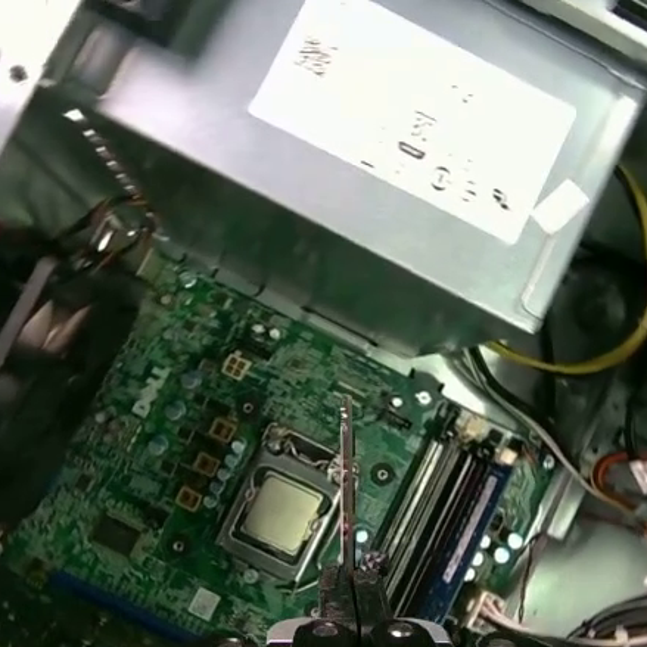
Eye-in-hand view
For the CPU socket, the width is 5 centimeters.
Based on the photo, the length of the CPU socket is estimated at 7 centimeters.
